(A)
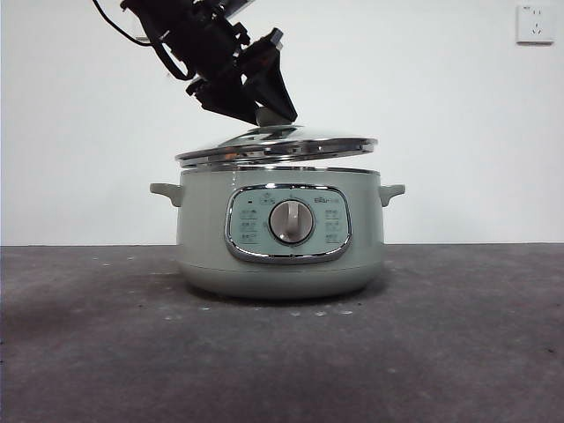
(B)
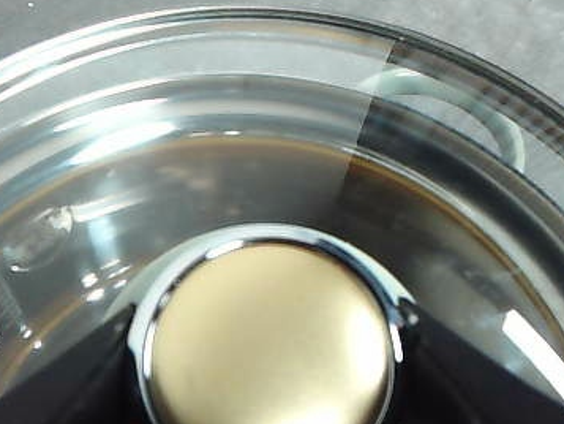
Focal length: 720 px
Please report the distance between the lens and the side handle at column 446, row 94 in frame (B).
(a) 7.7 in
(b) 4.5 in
a
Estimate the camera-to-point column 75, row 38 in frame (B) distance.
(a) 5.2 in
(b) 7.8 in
b
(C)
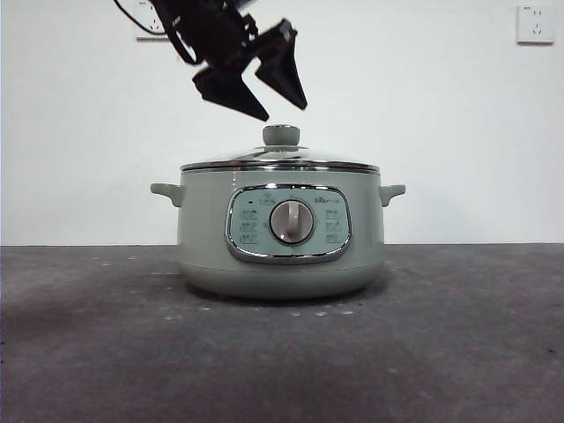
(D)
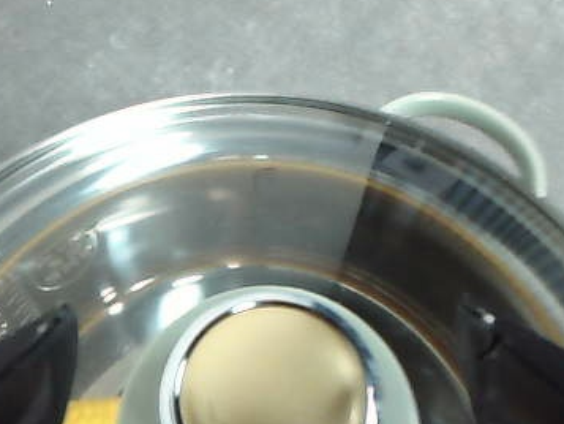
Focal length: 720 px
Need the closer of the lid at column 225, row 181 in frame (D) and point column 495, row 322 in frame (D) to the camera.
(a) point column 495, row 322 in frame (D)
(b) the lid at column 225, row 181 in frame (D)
a
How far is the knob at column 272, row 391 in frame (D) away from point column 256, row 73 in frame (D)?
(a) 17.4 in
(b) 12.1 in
b
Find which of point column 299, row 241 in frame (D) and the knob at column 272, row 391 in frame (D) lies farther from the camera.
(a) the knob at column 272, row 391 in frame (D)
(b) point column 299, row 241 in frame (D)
b
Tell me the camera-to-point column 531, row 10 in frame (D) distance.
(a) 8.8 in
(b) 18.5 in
b
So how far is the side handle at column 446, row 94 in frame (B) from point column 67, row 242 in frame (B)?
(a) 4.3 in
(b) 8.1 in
a
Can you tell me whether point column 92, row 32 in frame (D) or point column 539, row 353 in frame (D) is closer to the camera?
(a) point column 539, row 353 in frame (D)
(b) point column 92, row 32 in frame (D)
a
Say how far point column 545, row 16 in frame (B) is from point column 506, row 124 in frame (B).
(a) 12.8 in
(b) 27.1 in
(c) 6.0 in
a
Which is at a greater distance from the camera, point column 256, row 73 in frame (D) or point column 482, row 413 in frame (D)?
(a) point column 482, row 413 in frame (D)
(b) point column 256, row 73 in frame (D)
b
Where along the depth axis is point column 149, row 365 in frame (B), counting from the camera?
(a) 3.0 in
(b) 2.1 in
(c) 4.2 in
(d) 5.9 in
c
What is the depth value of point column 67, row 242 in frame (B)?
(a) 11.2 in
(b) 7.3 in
b
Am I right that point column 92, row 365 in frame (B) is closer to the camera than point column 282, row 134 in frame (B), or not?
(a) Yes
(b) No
a
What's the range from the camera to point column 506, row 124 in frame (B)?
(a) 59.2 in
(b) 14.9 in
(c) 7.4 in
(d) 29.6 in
c
